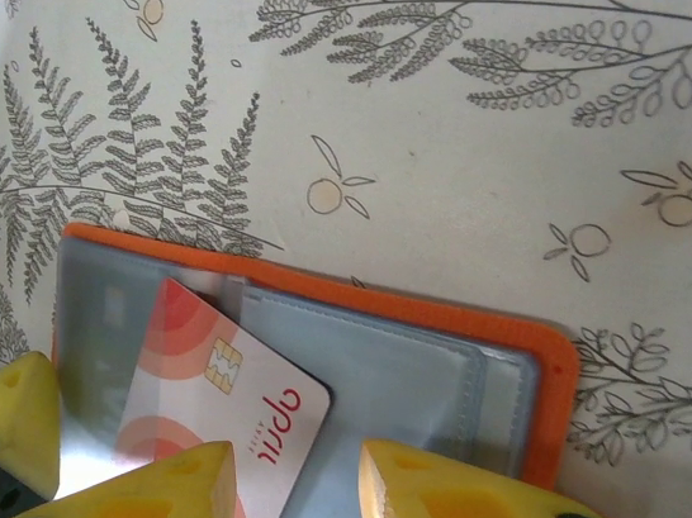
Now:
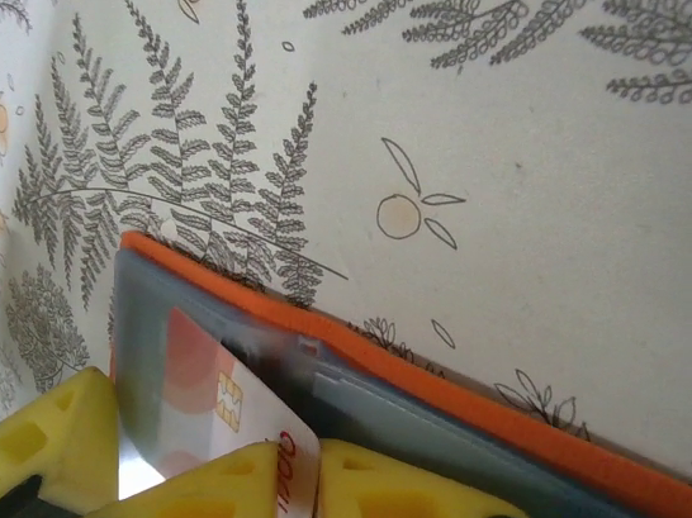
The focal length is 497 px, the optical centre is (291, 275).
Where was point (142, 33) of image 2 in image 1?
[102, 47]
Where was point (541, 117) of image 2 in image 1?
[426, 118]
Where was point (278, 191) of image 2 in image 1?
[225, 181]
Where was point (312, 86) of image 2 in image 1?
[255, 95]
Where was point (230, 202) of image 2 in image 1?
[181, 191]
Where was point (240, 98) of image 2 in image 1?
[192, 104]
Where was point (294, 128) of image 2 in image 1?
[240, 128]
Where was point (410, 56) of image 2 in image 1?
[332, 73]
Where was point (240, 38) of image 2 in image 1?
[194, 55]
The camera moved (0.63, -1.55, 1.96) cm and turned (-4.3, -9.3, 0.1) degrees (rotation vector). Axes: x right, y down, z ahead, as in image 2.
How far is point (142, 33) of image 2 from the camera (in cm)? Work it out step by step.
Same point in image 1: (102, 47)
Lens distortion: small
Without the rotation = (102, 47) rotated by (4.3, 9.3, -0.1) degrees = (184, 13)
Shift in x = 184 - 142 = 42 px
Pixels from centre = 184 - 291 = -107 px
Depth = (focal length × move right - pixels from centre × move ahead) / shift = (497 × 0.63 - (-107) × 1.96) / 42 = (313.11 - (-209.72)) / 42 = 522.83 / 42 = 12.4 cm
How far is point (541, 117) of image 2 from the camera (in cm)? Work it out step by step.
Same point in image 1: (426, 118)
Lens distortion: small
Without the rotation = (426, 118) rotated by (4.3, 9.3, -0.1) degrees = (523, 64)
Shift in y = 64 - 117 = -53 px
Pixels from centre = 64 - 275 = -211 px
Depth = (focal length × move down - pixels from centre × move ahead) / shift = (497 × (-1.55) - (-211) × 1.96) / (-53) = (-770.35 - (-413.56)) / (-53) = -356.79 / (-53) = 6.7 cm
